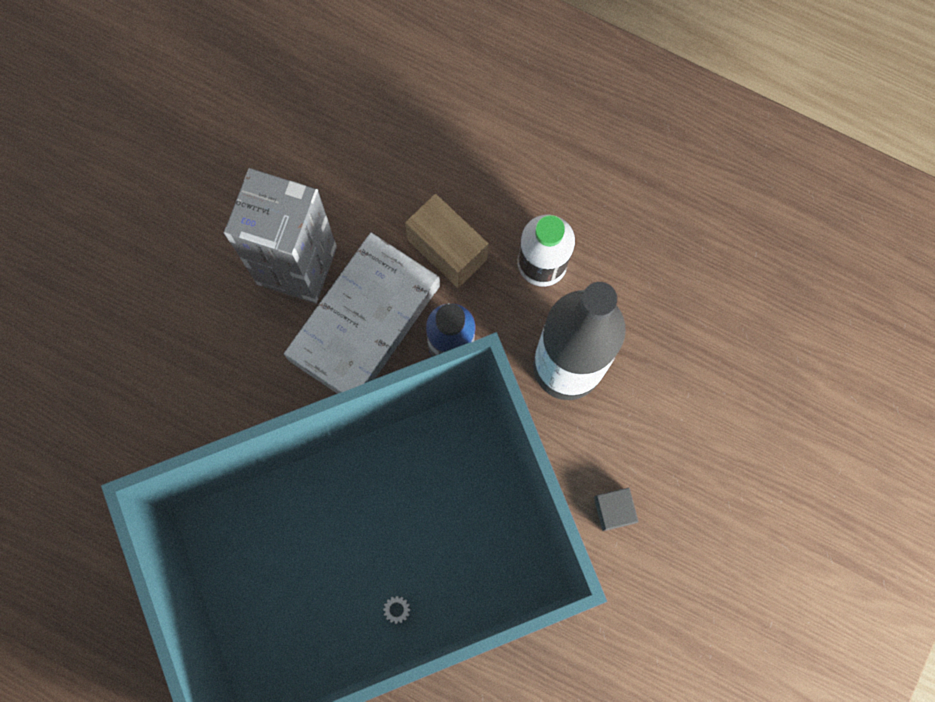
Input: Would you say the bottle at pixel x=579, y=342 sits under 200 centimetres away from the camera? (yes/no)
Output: Yes.
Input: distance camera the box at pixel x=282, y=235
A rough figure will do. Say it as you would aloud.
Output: One hundred thirteen centimetres.
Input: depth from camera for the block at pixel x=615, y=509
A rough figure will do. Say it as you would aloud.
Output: One hundred twenty-five centimetres.
